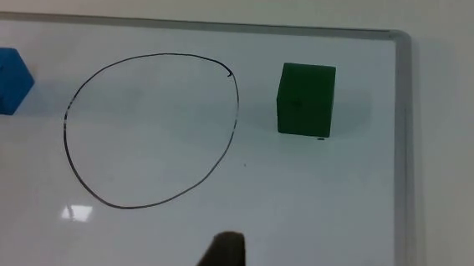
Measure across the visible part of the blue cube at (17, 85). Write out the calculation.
True size ~ 6.0 cm
Edge pixels: (17, 51), (17, 107)
Size in the image = 107 - 51 = 56 px
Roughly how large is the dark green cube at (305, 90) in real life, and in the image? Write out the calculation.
True size ~ 6.5 cm
Edge pixels: (302, 134), (308, 65)
Size in the image = sqrt((308 - 302)**2 + (134 - 65)**2) = 69 px
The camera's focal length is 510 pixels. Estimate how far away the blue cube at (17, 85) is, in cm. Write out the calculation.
Distance = focal length * true size / size in the image = 510 * 6.0 / 56 = 54.6 cm
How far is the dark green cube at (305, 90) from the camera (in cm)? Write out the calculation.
Distance = focal length * true size / size in the image = 510 * 6.5 / 69 = 48.0 cm
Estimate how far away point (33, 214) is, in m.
0.45
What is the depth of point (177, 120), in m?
0.52
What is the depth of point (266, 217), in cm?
43.1
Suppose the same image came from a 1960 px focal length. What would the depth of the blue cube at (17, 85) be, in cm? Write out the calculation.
Distance = focal length * true size / size in the image = 1960 * 6.0 / 56 = 210.0 cm
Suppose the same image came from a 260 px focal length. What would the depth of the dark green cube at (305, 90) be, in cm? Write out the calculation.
Distance = focal length * true size / size in the image = 260 * 6.5 / 69 = 24.5 cm
